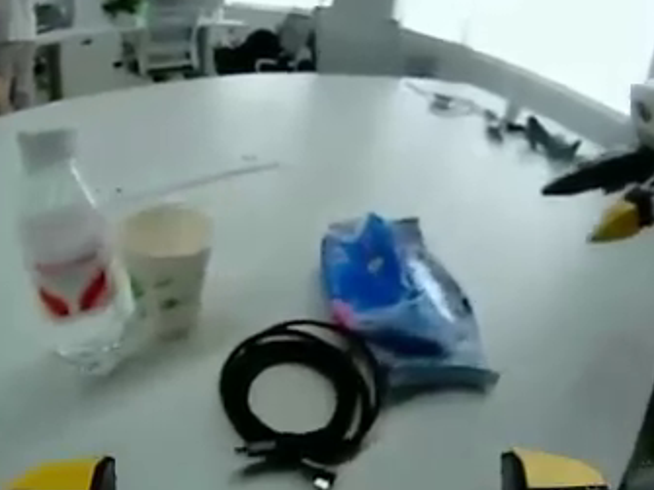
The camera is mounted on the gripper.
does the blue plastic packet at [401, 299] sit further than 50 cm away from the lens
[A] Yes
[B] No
B
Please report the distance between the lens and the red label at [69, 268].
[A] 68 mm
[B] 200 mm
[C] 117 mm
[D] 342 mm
B
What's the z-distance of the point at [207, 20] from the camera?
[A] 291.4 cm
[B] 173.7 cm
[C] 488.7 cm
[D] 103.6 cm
A
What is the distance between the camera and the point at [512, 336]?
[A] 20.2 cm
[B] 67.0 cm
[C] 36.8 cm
C
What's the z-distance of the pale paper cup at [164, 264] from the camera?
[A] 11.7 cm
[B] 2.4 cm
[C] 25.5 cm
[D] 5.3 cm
C
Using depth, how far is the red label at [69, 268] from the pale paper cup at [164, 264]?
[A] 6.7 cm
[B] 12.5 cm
A
